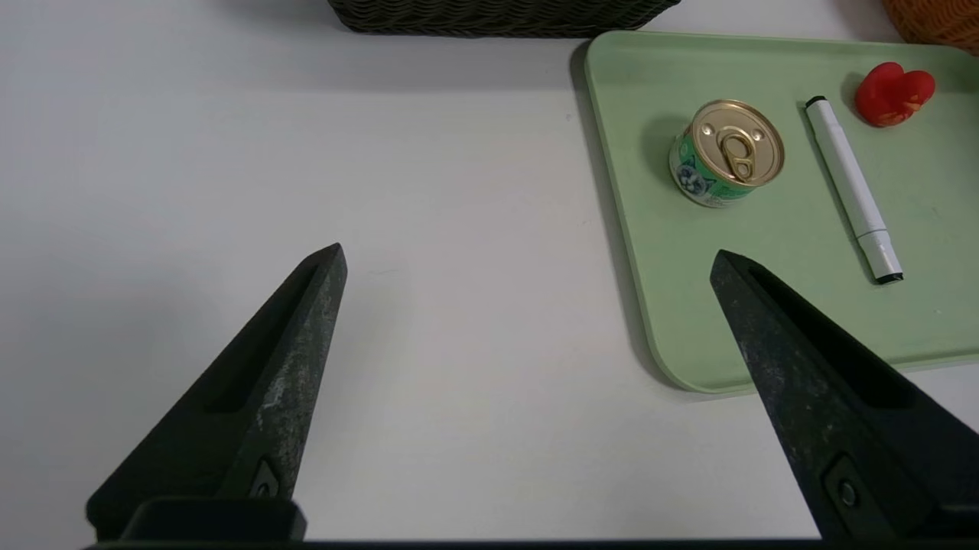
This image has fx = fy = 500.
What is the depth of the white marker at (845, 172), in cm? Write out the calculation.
Real size ≈ 14.8 cm
Edges: (815, 100), (891, 281)
Apparent size = √((891 - 815)² + (281 - 100)²) = 196 px
Depth = focal length × real size / apparent size = 500 × 14.8 / 196 = 37.8 cm
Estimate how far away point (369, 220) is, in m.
0.29
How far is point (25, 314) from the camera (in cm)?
24.1
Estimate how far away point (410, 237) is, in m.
0.29
